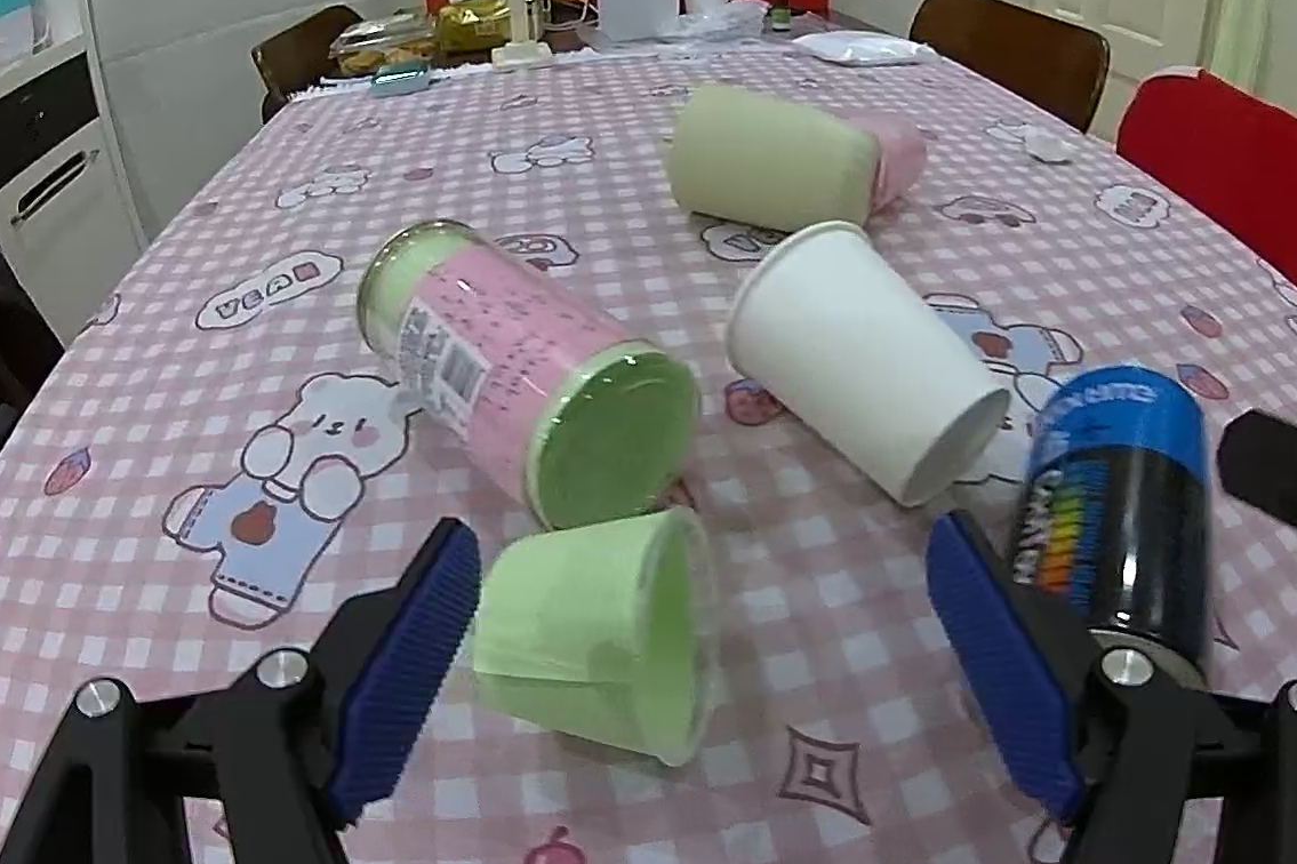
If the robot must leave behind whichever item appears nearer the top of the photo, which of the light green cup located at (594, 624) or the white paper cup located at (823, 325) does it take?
The light green cup
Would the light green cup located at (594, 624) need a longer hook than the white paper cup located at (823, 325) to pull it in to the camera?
No
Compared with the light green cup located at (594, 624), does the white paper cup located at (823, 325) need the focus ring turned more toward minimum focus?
No
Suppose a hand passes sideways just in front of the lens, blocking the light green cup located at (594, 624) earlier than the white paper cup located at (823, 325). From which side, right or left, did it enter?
Left
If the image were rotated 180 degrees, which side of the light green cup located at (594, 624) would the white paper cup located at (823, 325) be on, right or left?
Left
